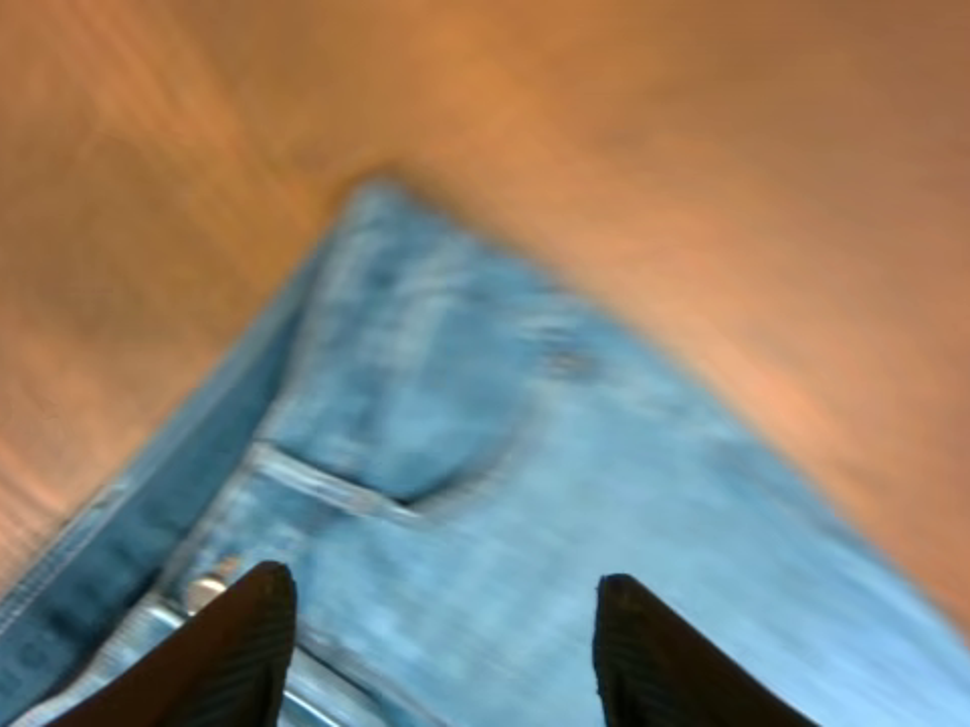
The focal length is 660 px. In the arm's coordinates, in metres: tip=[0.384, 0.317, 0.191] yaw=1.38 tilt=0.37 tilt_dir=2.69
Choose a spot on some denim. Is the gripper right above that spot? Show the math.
Denim: pixel (439, 443)
Where the gripper would land: (402, 395)
Error right in the image ≈ 0.016 m
Error up in the image ≈ -0.021 m
Image right, in the arm's axes = (cos(yaw), sin(yaw)) = (cos(1.38), sin(1.38)) = (0.190, 0.982)
Image up, in the arm's axes = (-sin(yaw), cos(yaw)) = (-0.982, 0.190)
Move = error right × image right + error up × image up = 0.016 × (0.190, 0.982) + (-0.021) × (-0.982, 0.190) = (0.024, 0.012) m
New position = tip + move = (0.384, 0.317) + (0.024, 0.012) = (0.408, 0.329) m
Distance to move = √(0.024² + 0.012²) = 0.027 m
Lined up (within 0.02 m)? 0.027 ≥ 0.02, so no
